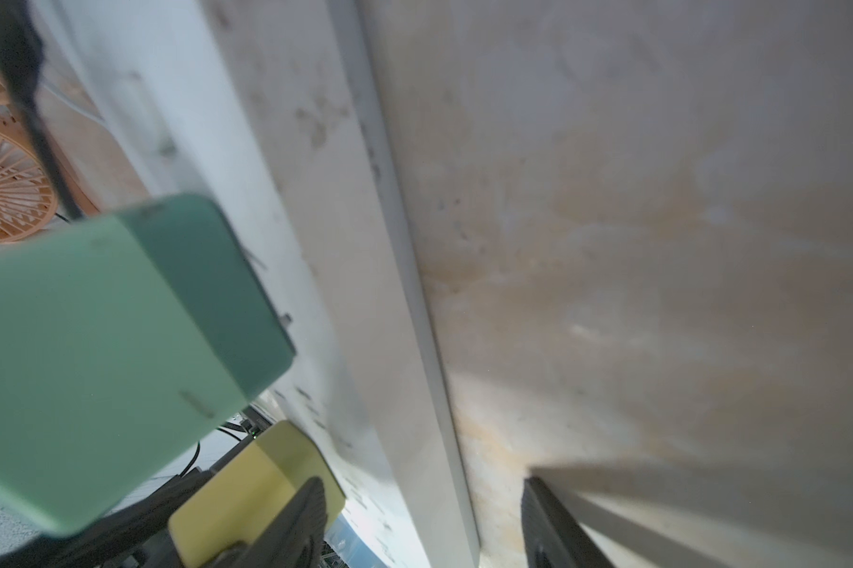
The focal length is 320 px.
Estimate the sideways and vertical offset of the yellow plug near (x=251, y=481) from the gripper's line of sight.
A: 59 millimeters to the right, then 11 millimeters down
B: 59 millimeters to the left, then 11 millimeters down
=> B
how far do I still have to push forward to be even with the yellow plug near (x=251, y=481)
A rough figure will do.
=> 6 millimeters
